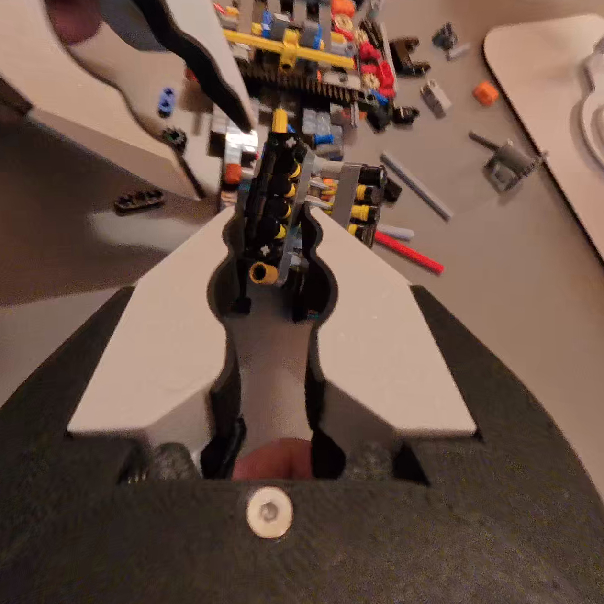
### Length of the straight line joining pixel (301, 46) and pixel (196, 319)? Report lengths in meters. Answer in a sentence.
The estimated distance from pixel (196, 319) to pixel (301, 46) is 0.175m.

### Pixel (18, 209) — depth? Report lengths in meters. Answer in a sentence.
The camera is separated from pixel (18, 209) by 0.156m.

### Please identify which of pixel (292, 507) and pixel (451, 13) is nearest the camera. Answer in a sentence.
Between pixel (292, 507) and pixel (451, 13), the lens is nearest to pixel (292, 507).

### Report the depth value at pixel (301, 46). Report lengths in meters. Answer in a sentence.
In camera coordinates, pixel (301, 46) has a depth of 0.186m.

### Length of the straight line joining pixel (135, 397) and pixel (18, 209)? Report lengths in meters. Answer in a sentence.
Measured point to point, pixel (135, 397) and pixel (18, 209) are 0.142m apart.

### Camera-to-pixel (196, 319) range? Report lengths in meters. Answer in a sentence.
From where the picture was taken, pixel (196, 319) is about 0.083m away.

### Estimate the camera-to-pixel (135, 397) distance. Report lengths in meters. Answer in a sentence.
Seen from the camera, pixel (135, 397) lies at a depth of 0.069m.

